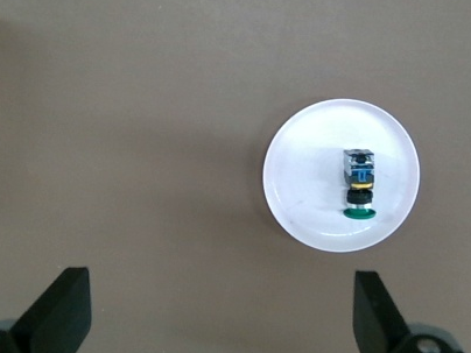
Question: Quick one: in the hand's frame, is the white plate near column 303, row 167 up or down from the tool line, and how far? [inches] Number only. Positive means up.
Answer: -1.8

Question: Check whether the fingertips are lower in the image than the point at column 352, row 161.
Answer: yes

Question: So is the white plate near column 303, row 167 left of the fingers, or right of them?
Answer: right

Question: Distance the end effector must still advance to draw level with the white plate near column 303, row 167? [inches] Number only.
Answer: 14.9

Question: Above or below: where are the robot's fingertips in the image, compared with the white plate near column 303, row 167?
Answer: below

